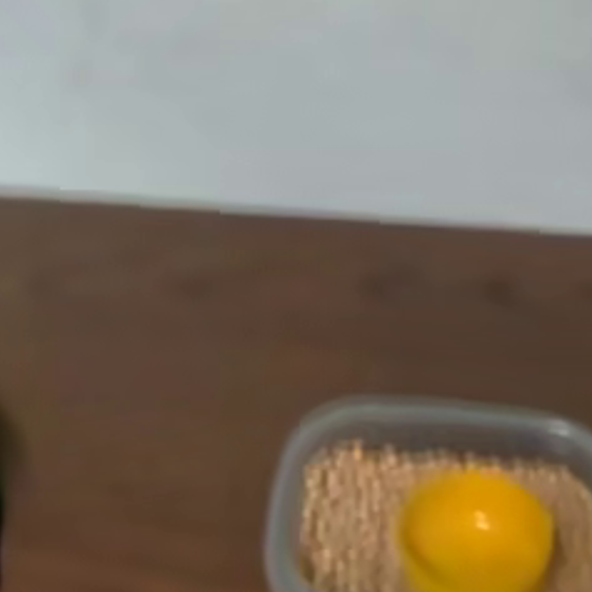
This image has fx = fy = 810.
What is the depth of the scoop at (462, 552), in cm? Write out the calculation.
Physical span ≈ 6.3 cm
Edge pixels: (398, 535), (545, 574)
Apparent span = sqrt((545 - 398)^2 + (574 - 535)^2) = 152 px
Depth = focal length * physical span / apparent span = 810 * 6.3 / 152 = 33.6 cm
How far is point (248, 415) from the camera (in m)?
0.479
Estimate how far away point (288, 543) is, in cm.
33.1
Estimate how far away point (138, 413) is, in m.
0.474
